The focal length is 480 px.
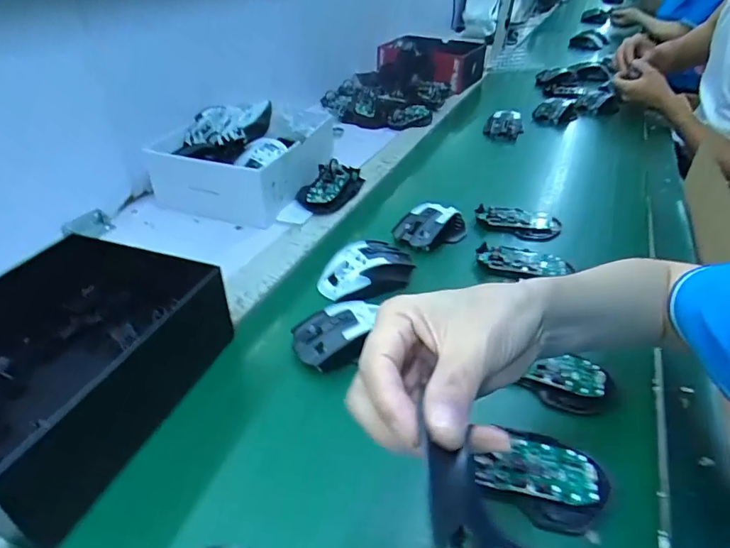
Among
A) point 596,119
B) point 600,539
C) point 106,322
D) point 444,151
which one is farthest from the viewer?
point 596,119

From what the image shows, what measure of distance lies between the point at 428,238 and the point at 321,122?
32.0cm

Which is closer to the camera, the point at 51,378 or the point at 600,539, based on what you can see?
the point at 600,539

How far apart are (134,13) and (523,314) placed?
96.4 centimetres

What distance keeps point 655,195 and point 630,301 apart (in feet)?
1.629

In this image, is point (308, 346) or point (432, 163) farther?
point (432, 163)

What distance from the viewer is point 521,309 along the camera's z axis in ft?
0.764

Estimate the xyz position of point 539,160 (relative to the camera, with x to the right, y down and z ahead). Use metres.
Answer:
(0.365, -0.238, 0.995)

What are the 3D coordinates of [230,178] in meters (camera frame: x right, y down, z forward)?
(-0.179, -0.127, 0.633)

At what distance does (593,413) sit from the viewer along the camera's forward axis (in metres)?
0.416

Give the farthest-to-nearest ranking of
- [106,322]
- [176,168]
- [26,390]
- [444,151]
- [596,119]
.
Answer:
[596,119]
[444,151]
[176,168]
[106,322]
[26,390]

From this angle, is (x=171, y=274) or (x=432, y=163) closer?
(x=171, y=274)

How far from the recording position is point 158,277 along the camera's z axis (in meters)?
0.460

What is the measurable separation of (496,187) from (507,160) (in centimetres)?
6.2

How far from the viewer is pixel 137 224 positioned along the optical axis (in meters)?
0.675

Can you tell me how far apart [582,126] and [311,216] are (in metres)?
0.655

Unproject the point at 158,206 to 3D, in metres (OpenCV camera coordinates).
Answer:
(-0.302, -0.098, 0.694)

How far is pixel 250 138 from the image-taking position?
68.2 cm

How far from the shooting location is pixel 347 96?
1.138m

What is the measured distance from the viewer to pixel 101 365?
17.30 inches

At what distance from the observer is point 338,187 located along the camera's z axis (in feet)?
2.334

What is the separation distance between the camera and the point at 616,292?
1.096 feet

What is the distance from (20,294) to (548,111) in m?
0.951
